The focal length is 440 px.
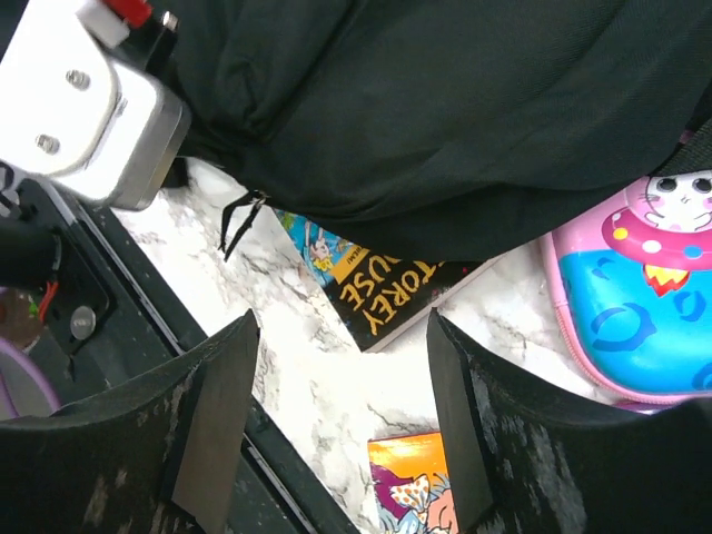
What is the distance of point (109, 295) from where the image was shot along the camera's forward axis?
384mm

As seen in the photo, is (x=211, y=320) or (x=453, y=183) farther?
(x=211, y=320)

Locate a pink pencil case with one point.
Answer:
(640,300)

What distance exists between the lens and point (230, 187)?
1.176 ft

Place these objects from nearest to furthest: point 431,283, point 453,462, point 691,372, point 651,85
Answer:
1. point 453,462
2. point 651,85
3. point 691,372
4. point 431,283

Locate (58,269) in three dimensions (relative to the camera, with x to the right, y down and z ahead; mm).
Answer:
(-284, 0, 408)

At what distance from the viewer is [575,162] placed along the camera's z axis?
0.177 metres

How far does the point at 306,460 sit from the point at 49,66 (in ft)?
0.858

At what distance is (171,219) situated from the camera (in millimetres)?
376

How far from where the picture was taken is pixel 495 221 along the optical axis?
0.673 ft

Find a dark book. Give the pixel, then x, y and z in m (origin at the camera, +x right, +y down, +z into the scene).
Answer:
[389, 284], at (0.019, 0.009, 0.269)

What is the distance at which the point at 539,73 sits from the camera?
184 millimetres

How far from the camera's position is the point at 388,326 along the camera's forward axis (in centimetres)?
26.2

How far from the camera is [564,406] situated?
73 mm

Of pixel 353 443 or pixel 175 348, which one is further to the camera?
pixel 175 348

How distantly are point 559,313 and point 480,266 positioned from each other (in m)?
0.049

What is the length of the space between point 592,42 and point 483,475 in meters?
0.176

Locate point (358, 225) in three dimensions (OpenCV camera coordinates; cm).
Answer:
(0.0, -2.3, 23.1)

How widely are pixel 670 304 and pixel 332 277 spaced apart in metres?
0.182
